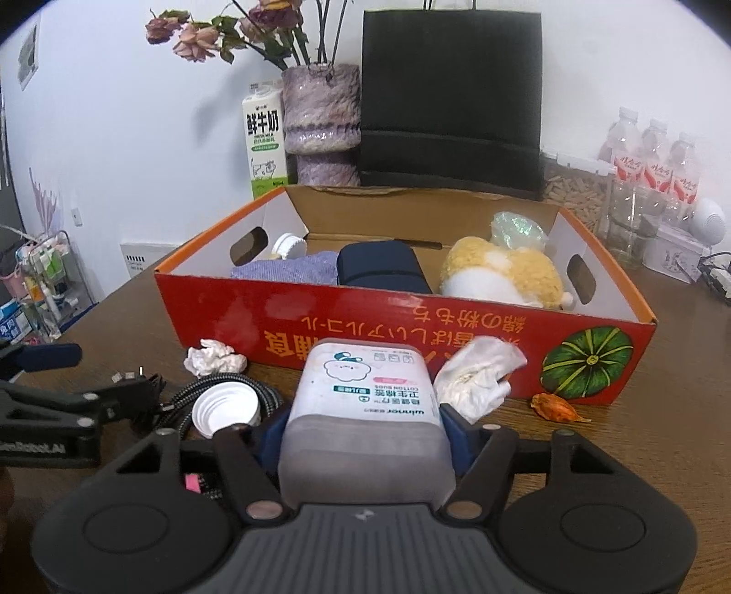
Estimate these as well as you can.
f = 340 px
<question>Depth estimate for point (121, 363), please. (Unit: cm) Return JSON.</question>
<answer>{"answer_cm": 23.7}</answer>
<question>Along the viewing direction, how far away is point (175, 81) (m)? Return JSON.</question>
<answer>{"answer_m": 0.565}</answer>
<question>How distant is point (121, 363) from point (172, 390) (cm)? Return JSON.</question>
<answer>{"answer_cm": 7.7}</answer>
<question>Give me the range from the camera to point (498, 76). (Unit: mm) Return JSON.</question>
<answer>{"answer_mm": 322}</answer>
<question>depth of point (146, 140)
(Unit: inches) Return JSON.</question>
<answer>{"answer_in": 27.3}</answer>
